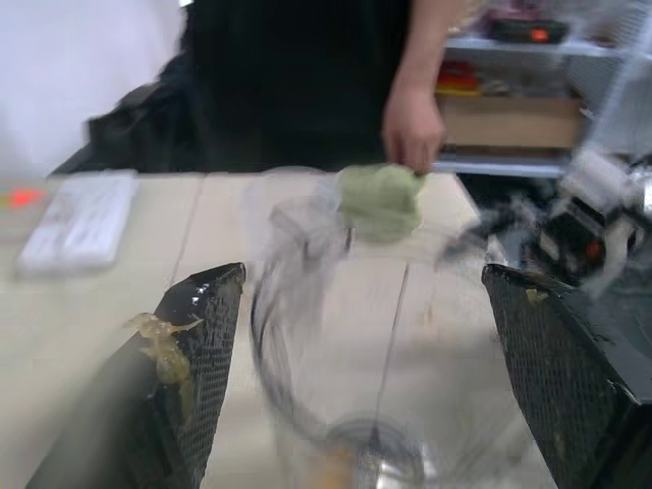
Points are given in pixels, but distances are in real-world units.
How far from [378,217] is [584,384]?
17.02 inches

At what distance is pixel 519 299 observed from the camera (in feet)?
0.270

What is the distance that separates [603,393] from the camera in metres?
0.058

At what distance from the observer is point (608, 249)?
252 mm

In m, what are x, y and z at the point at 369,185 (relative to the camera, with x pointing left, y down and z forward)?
(-0.056, -0.075, 0.507)

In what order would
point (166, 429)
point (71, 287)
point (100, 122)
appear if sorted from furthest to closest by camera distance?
1. point (100, 122)
2. point (71, 287)
3. point (166, 429)

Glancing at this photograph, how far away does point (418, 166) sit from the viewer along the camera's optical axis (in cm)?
55.4

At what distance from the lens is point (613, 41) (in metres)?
1.179

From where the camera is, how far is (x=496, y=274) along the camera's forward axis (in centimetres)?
9.3

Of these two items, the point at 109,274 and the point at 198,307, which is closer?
the point at 198,307

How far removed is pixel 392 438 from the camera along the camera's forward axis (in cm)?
29.4

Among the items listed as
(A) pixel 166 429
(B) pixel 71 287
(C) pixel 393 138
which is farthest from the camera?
(C) pixel 393 138

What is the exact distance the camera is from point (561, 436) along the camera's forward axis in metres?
0.068

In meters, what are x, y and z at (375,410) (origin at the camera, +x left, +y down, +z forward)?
(-0.040, 0.129, 0.311)

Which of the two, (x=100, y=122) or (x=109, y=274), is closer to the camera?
(x=109, y=274)

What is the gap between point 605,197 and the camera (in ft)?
0.785

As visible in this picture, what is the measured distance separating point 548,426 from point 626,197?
229 millimetres

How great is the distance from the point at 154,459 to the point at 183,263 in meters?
0.405

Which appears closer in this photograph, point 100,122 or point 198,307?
point 198,307

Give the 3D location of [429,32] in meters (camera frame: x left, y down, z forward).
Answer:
(-0.133, -0.271, 0.504)

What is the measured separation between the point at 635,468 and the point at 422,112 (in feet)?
1.727

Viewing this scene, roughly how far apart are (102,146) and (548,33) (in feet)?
4.070
